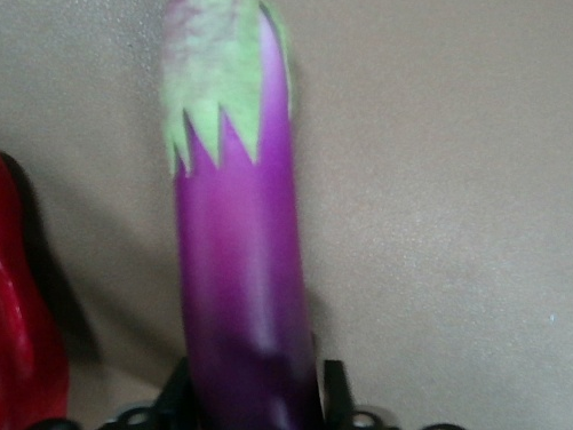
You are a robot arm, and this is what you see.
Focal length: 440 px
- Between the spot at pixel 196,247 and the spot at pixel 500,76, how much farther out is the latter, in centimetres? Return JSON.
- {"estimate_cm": 3.3}
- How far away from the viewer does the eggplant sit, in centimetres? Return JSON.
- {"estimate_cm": 11.9}
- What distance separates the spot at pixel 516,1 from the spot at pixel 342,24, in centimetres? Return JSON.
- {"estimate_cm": 6.0}
